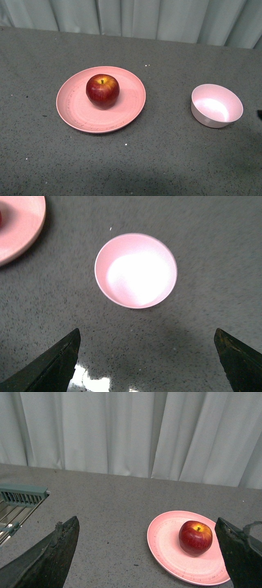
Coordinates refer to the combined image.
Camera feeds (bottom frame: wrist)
**I need the distance from the fingertips to the plate located at (164, 543). Use a full sentence.**
The distance from the fingertips to the plate located at (164, 543) is 36.3 cm.

**Left or right: where is the apple located at (195, 537) relative to the jaws? Use a full sentence.**
Compared with the jaws, the apple located at (195, 537) is off to the right.

**If we only count the gripper's forward direction, how far is the apple located at (195, 537) from the fingertips? Use a full sentence.**
Along where the gripper points, the separation between its tips and the apple located at (195, 537) is 19.3 cm.

